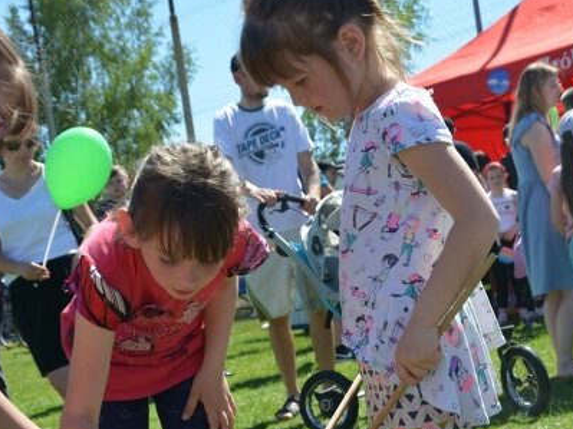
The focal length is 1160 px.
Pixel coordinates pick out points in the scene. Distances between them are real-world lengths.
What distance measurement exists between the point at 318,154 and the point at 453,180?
76.4 ft

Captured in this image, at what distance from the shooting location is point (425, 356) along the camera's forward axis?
2390 millimetres

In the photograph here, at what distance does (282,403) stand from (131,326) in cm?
444

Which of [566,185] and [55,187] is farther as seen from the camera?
[566,185]

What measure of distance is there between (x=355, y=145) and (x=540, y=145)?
4.05 m

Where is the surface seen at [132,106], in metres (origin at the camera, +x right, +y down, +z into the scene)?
(-4.86, -3.41, 37.29)

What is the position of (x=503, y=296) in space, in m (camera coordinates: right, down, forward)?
(1.99, 0.75, 10.56)

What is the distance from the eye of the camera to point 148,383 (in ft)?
9.85

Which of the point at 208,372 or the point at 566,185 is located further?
the point at 566,185

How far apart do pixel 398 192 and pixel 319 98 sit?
0.92 ft

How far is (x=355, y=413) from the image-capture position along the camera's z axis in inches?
227

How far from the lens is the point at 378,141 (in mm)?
2560

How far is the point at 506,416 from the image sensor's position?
568 cm

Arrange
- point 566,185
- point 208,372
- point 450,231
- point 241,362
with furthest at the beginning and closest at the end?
point 241,362 → point 566,185 → point 208,372 → point 450,231

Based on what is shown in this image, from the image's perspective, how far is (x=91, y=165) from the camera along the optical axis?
5.14 meters

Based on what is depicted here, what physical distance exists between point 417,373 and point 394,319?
7.3 inches

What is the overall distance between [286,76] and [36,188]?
344 centimetres

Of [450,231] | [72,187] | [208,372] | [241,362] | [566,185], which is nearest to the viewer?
[450,231]

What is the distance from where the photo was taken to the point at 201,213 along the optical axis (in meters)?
2.65

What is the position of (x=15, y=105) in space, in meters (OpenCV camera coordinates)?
(-0.53, -0.21, 2.29)

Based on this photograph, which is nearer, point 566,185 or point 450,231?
point 450,231

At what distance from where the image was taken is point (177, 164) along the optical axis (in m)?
2.73

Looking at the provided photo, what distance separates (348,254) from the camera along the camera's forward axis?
268 cm
